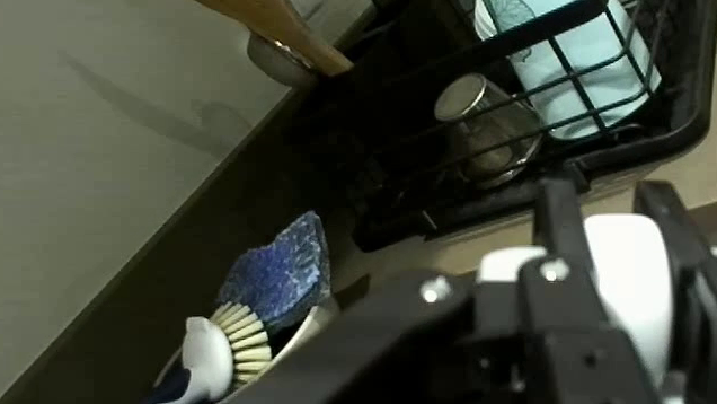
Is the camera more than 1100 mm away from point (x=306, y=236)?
No.
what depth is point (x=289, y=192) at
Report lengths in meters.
0.732 m.
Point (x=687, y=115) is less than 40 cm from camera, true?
No.
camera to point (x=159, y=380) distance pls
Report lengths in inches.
21.6 in.
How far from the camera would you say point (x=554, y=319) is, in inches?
4.4 in.
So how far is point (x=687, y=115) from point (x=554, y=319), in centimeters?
42.1 cm.
